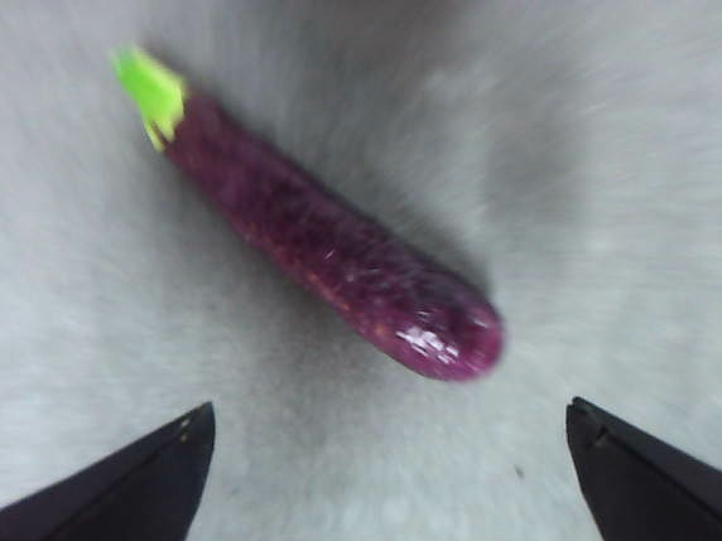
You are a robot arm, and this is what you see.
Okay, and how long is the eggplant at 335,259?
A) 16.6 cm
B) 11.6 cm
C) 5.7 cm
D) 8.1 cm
A
